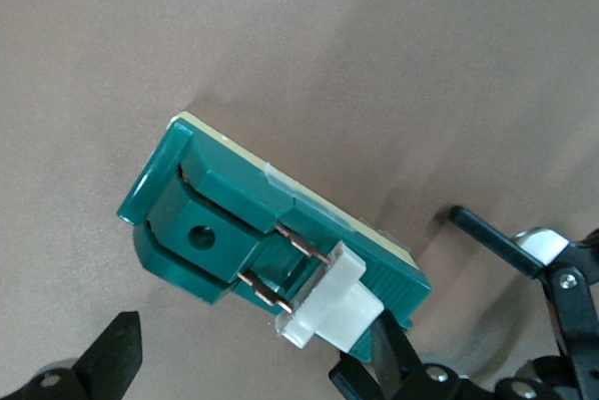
Q1. Exercise: find the lateral displacement from the fingertips to the white lever seen at 330,301. Measure in millimeters. Return JSON. Positive means right.
A1. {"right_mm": 27}

